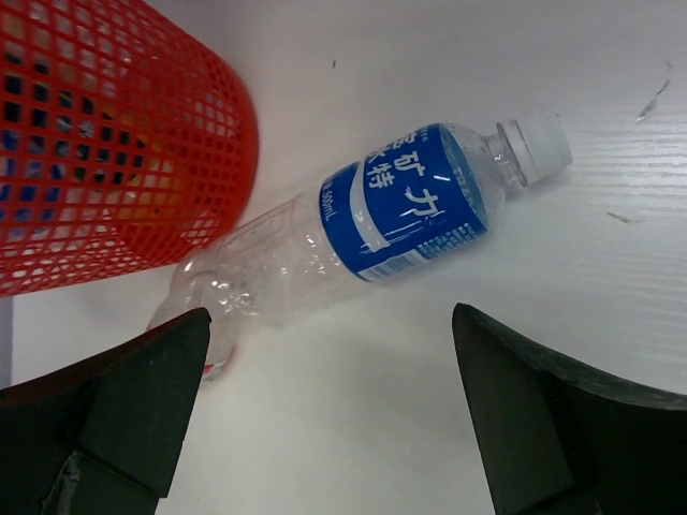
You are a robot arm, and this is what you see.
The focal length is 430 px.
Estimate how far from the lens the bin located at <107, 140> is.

209 mm.

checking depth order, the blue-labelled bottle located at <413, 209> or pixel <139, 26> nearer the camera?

The blue-labelled bottle located at <413, 209>.

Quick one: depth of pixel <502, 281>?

228 mm.

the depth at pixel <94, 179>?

215 mm.

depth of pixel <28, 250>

213 mm.

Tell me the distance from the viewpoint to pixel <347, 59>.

276 mm.

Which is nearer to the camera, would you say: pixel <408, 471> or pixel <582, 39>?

Pixel <582, 39>.

